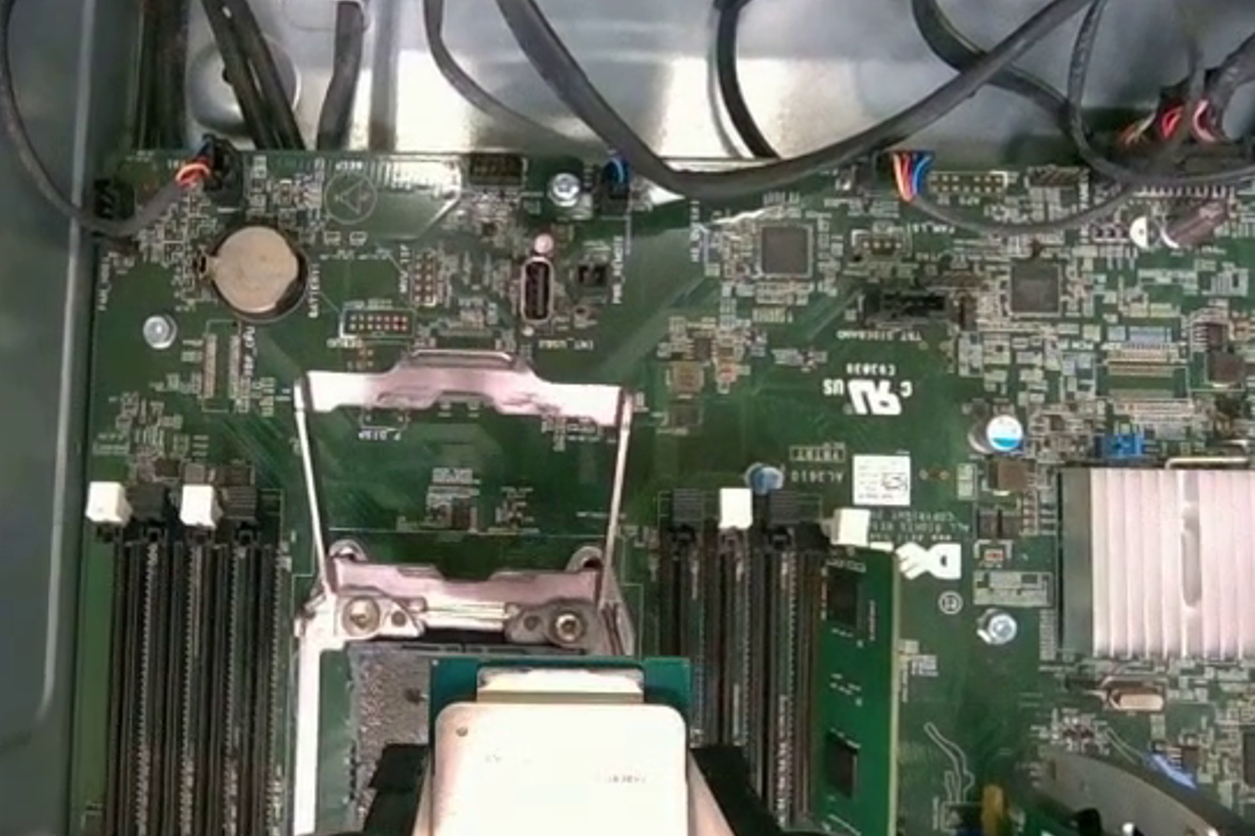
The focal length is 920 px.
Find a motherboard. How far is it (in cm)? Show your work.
Position in the image: (841, 450)
Edges: (89, 524), (1233, 524)
Size in pixels = 1233 - 89 = 1144 px
Real size ~ 24.9 cm
Distance from the camera = focal length * real size / size in pixels = 920 * 24.9 / 1144 = 20.0 cm
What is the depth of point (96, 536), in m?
0.202
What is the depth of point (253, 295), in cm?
21.0
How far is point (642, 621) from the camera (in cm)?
20.8
